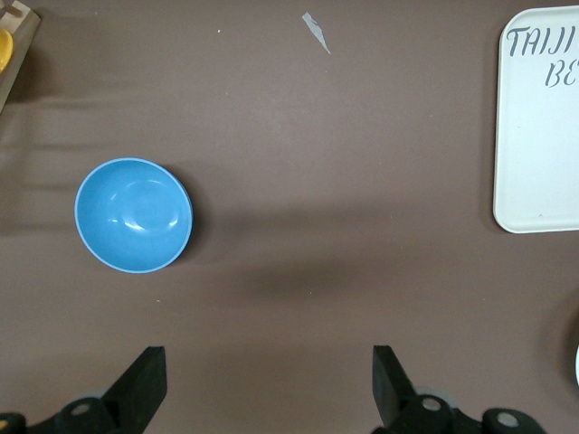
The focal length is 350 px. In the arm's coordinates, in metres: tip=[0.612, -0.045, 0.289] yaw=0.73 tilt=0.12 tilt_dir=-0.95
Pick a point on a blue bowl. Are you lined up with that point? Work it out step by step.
Blue bowl: at (133, 210)
Spot straight below the gripper: (287, 223)
Error right in the picture: about -0.189 m
Error up in the picture: about 0.023 m
Picture right, in the arm's axes = (cos(yaw), sin(yaw)) = (cos(0.73), sin(0.73)) = (0.745, 0.667)
Picture up, in the arm's axes = (-sin(yaw), cos(yaw)) = (-0.667, 0.745)
Move = error right * picture right + error up * picture up = -0.189 * (0.745, 0.667) + 0.023 * (-0.667, 0.745) = (-0.156, -0.109) m
Target = tip + move = (0.612, -0.045) + (-0.156, -0.109) = (0.456, -0.154) m
Length of the move = sqrt((-0.156)^2 + (-0.109)^2) = 0.190 m
Lined up (within 0.02 m)? 0.190 >= 0.02, so no
